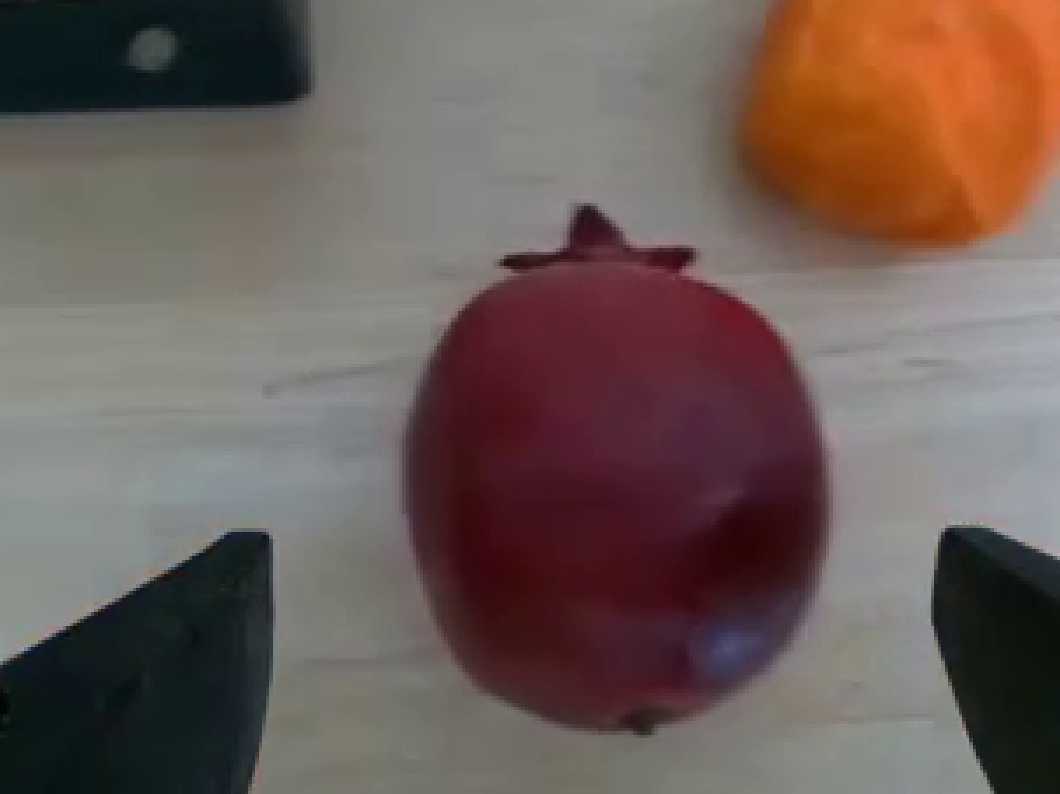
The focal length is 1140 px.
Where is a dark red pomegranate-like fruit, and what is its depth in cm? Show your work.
Position in the image: (613, 431)
Endpoints: (445, 339), (783, 649)
Size in pixels = √((783 − 445)² + (649 − 339)²) = 459 px
Real size ≈ 4.4 cm
Distance = focal length × real size / size in pixels = 1140 × 4.4 / 459 = 10.9 cm
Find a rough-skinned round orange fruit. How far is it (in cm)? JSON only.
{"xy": [942, 29], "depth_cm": 12.3}
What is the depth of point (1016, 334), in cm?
14.8
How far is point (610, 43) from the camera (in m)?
0.151
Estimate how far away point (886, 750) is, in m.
0.143
